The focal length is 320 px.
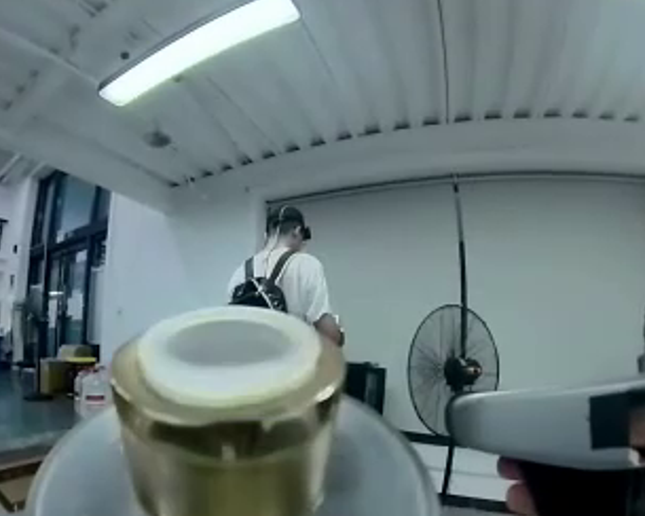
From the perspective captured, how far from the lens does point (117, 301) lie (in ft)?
11.062

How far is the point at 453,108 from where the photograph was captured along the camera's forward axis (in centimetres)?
245.3

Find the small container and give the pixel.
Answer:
[227,436]

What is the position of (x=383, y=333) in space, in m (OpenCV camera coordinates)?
(0.521, 0.600, 2.673)

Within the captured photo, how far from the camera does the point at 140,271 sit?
3.358 meters

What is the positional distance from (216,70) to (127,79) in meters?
0.640

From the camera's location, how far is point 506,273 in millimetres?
2523

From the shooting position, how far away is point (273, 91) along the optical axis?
2214 millimetres

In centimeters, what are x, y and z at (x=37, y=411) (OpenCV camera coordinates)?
(-278.5, 143.2, 204.9)

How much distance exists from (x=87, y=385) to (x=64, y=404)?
0.734 m

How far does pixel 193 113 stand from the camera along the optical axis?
2.297m

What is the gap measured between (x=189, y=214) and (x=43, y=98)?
1902 mm

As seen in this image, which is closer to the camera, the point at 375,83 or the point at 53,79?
the point at 53,79

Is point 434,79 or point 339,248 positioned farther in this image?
point 339,248

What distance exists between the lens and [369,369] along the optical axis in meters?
1.970

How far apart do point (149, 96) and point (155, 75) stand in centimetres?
68.0

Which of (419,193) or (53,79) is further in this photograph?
(419,193)

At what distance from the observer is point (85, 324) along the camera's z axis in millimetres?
3803
